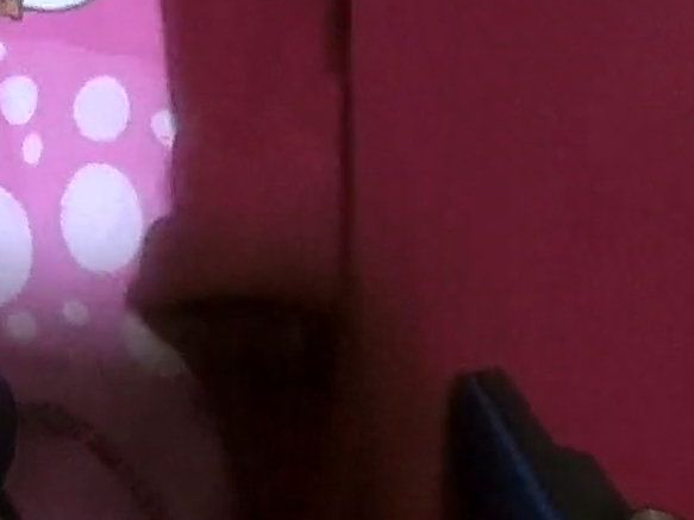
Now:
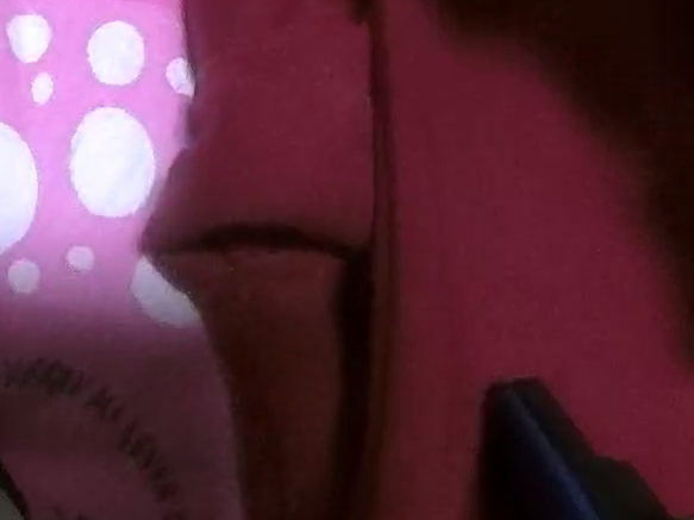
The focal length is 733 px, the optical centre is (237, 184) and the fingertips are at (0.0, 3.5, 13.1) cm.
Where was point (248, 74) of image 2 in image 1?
[224, 122]
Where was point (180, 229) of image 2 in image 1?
[159, 284]
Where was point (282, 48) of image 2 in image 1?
[249, 101]
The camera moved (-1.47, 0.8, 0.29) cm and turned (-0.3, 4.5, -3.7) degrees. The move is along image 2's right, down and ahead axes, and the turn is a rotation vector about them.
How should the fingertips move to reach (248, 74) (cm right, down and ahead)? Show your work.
Match in image 1: (224, 122)
Lens distortion: small
Corrected for the turn = (224, 122) rotated by (0.3, -4.5, 3.7) degrees = (170, 115)
Disparity in x = 170 − 248 = -78 px
Pixels from centre = 170 − 237 = -67 px
Depth = (focal length × move right − pixels from centre × move ahead) ÷ disparity = (733 × (-1.47) − (-67) × 0.29) ÷ (-78) = (-1077.51 − (-19.43)) ÷ (-78) = -1058.08 ÷ (-78) = 13.6 cm
Right of the camera = (x − centre x) × depth ÷ focal length = (248 − 237) × 13.6 ÷ 733 = 0.2 cm
Down from the camera = (y − centre y) × depth ÷ focal length = (74 − 184) × 13.6 ÷ 733 = -2.0 cm
Offset = (right, down, depth) − fingertips = (0.2, -2.0, 13.6) − (0.0, 3.5, 13.1) = (0.2, -5.5, 0.5) cm
Between the fingers? no
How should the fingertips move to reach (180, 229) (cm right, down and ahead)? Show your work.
Match in image 1: (159, 284)
Lens distortion: small
Corrected for the turn = (159, 284) rotated by (0.3, -4.5, 3.7) degrees = (94, 274)
Disparity in x = 94 − 180 = -86 px
Pixels from centre = 94 − 237 = -143 px
Depth = (focal length × move right − pixels from centre × move ahead) ÷ disparity = (733 × (-1.47) − (-143) × 0.29) ÷ (-86) = (-1077.51 − (-41.47)) ÷ (-86) = -1036.04 ÷ (-86) = 12.0 cm
Right of the camera = (x − centre x) × depth ÷ focal length = (180 − 237) × 12.0 ÷ 733 = -0.9 cm
Down from the camera = (y − centre y) × depth ÷ focal length = (229 − 184) × 12.0 ÷ 733 = 0.7 cm
Offset = (right, down, depth) − fingertips = (-0.9, 0.7, 12.0) − (0.0, 3.5, 13.1) = (-0.9, -2.8, -1.1) cm
Between the fingers? no
